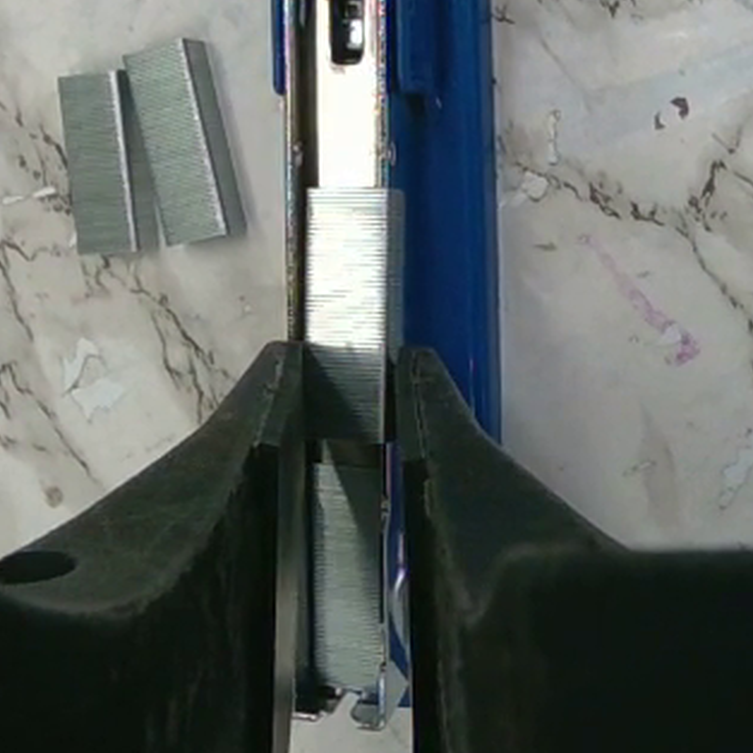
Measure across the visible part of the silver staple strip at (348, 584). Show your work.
Real size: about 3.4 cm
Endpoints: (348, 466), (348, 689)
Size in pixels = 689 - 466 = 223 px
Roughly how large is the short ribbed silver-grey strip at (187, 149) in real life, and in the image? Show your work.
Real size: about 3.4 cm
Endpoints: (164, 46), (207, 238)
Size in pixels = sqrt((207 - 164)^2 + (238 - 46)^2) = 197 px
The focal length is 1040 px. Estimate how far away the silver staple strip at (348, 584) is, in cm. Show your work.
Depth = focal length * real size / size in pixels = 1040 * 3.4 / 223 = 15.9 cm
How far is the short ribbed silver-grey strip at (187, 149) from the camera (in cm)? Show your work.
Depth = focal length * real size / size in pixels = 1040 * 3.4 / 197 = 17.9 cm
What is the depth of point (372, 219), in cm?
15.1
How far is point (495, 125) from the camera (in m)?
0.174
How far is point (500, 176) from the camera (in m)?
0.174
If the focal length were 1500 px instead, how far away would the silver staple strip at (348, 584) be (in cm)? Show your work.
Depth = focal length * real size / size in pixels = 1500 * 3.4 / 223 = 22.9 cm
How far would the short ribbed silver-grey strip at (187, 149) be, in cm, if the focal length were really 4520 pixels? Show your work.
Depth = focal length * real size / size in pixels = 4520 * 3.4 / 197 = 78.0 cm
